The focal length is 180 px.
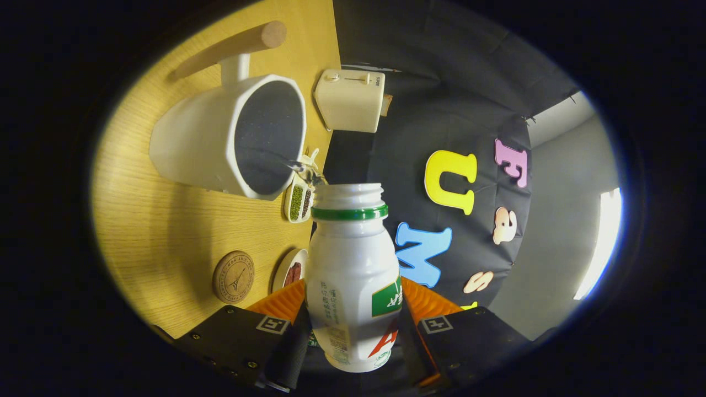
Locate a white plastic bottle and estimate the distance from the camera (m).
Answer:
(353,275), 0.079 m

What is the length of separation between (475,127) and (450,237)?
610 mm

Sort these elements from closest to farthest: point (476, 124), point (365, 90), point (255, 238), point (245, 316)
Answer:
1. point (245, 316)
2. point (255, 238)
3. point (365, 90)
4. point (476, 124)

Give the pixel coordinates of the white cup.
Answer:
(231, 138)

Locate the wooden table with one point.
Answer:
(165, 220)

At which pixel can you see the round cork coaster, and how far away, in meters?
[233, 277], 0.168 meters

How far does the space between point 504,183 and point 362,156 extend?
720 millimetres

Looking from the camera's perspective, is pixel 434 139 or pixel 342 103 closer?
pixel 342 103

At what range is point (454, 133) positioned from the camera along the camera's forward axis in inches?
25.72

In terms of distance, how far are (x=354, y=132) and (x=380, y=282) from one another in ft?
2.290

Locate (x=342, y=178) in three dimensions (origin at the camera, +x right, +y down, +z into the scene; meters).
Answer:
(-0.052, -0.118, 0.683)

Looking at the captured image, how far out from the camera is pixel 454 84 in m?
0.616

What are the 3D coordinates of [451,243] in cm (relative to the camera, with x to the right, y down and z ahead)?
(41.3, 18.8, 69.4)

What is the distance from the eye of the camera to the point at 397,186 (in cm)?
68.0

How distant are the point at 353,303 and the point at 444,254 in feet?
2.475

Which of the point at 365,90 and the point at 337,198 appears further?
the point at 365,90

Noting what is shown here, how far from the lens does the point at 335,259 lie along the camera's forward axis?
82 mm

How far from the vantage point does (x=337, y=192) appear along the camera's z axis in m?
0.084

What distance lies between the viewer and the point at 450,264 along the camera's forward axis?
0.702 metres

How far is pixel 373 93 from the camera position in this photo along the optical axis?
0.308 metres

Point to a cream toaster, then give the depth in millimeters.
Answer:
(351, 99), 326 millimeters

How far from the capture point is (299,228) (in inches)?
17.78
